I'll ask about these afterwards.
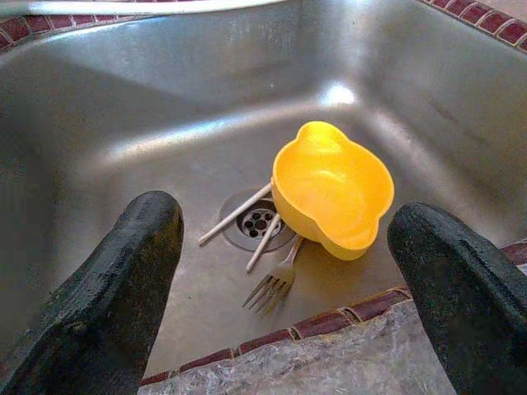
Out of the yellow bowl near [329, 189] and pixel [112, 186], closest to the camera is the yellow bowl near [329, 189].
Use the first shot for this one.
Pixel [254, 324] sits 26.7 centimetres from the camera.
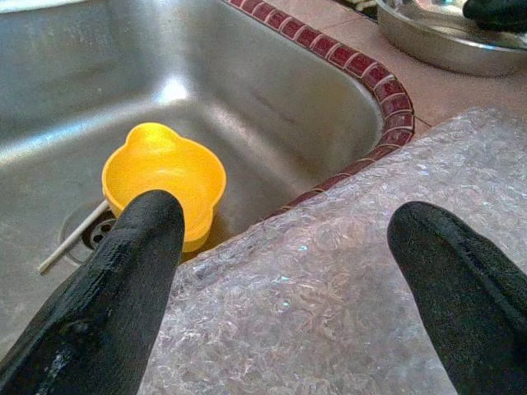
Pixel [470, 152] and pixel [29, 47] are 37.2 centimetres apart.
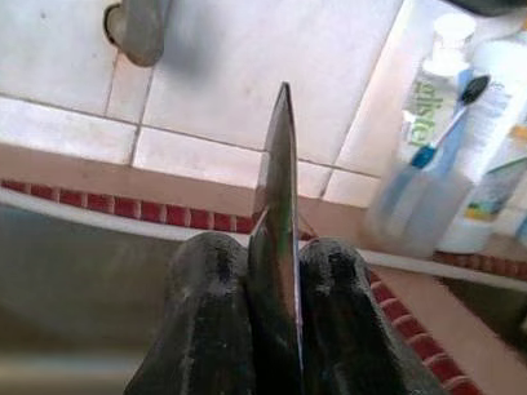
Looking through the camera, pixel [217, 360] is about 6.2 centimetres away.
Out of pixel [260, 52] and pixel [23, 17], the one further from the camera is pixel [260, 52].
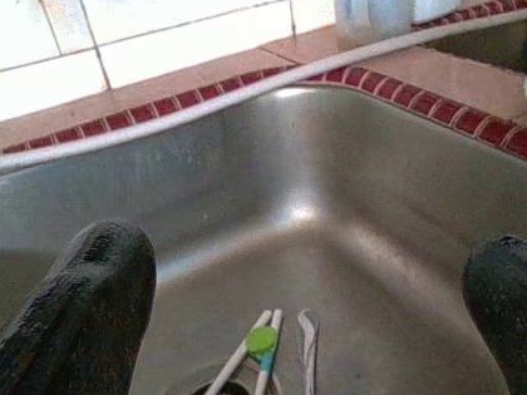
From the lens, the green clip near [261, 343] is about 37.4 centimetres away.
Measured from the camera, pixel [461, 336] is 34.6 centimetres away.
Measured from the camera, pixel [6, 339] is 6.6 centimetres away.
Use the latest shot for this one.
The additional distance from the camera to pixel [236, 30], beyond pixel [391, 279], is 8.1 centimetres.
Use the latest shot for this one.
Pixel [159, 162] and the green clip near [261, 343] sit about 16.0 centimetres from each other.
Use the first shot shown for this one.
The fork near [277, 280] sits 29.0 centimetres from the camera.
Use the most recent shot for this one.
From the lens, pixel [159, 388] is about 35.7 centimetres away.
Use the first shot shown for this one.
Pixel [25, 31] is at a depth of 27.7 centimetres.
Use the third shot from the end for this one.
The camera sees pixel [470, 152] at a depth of 17.4 centimetres.
